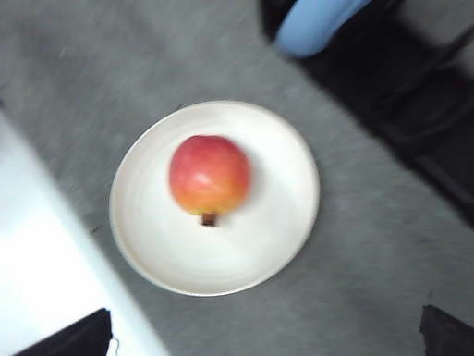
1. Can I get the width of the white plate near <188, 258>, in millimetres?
204 mm
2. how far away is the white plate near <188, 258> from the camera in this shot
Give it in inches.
16.1 in
